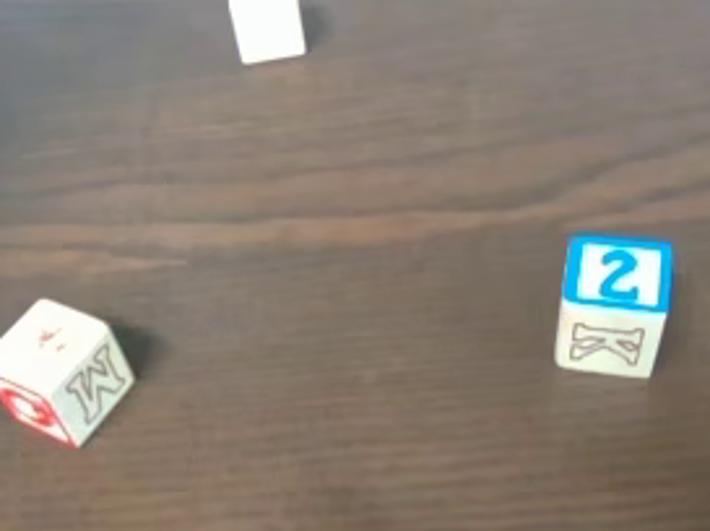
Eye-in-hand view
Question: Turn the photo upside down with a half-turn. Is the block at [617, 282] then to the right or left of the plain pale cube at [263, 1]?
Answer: left

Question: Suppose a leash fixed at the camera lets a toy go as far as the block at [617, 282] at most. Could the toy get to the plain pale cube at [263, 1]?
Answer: no

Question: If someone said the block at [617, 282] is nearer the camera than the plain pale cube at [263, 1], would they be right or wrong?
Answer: right

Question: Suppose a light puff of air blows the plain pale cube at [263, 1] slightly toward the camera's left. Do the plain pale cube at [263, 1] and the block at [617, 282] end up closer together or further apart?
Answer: further apart

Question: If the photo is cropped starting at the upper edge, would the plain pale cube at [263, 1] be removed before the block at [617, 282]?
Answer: yes

